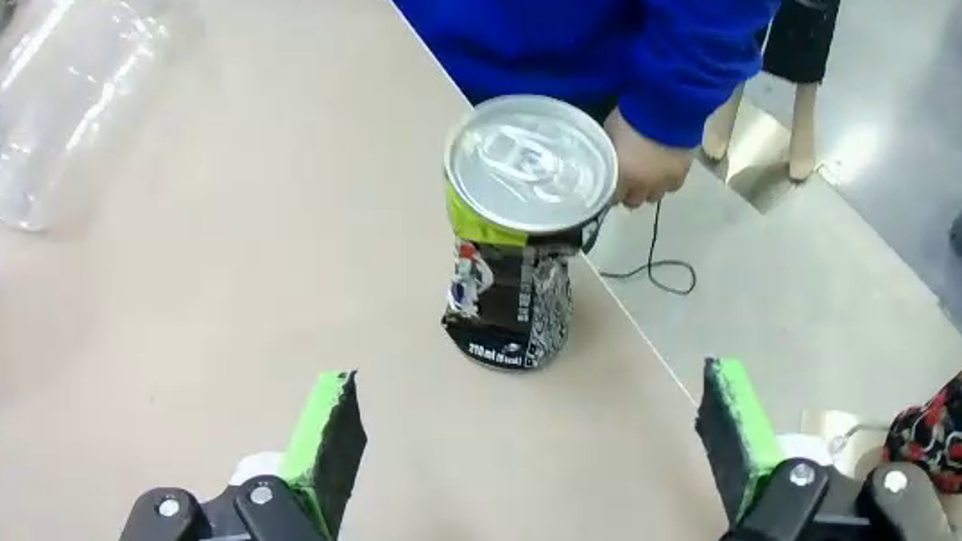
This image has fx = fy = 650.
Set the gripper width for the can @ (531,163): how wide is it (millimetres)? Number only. 42
